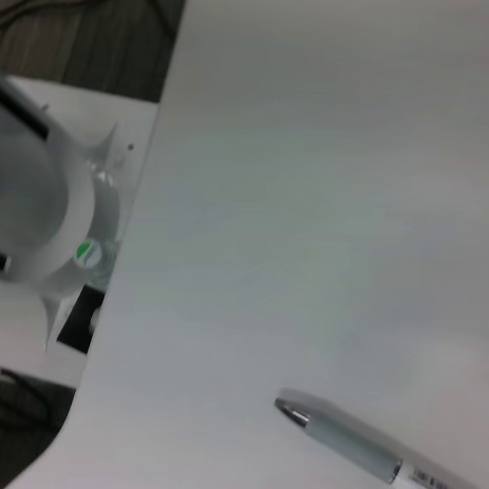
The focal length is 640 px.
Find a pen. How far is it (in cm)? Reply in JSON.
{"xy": [360, 451], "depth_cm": 26.1}
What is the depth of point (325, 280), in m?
0.29
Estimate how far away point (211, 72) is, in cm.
31.8
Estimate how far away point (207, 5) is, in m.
0.33
